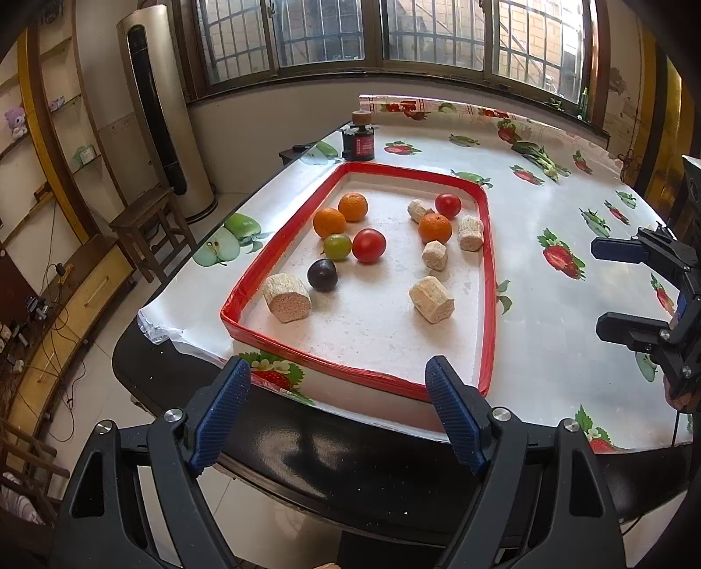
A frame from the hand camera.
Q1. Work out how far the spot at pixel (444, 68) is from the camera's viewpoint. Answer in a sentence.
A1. The z-distance from the camera to the spot at pixel (444, 68) is 1.014 meters.

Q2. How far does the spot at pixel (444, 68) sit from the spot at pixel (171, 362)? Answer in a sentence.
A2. The spot at pixel (171, 362) and the spot at pixel (444, 68) sit about 1.669 meters from each other.

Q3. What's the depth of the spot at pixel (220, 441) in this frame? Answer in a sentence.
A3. The estimated depth of the spot at pixel (220, 441) from the camera is 0.075 meters.

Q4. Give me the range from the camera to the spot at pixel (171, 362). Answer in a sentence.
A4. Seen from the camera, the spot at pixel (171, 362) lies at a depth of 0.198 meters.

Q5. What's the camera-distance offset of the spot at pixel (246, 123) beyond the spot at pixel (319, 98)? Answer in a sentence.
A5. In this image, the spot at pixel (246, 123) is behind the spot at pixel (319, 98) by roughly 0.237 meters.

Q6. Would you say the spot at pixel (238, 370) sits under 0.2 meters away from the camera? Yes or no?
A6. Yes

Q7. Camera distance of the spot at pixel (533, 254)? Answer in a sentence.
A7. By my estimate, the spot at pixel (533, 254) is 0.262 meters from the camera.

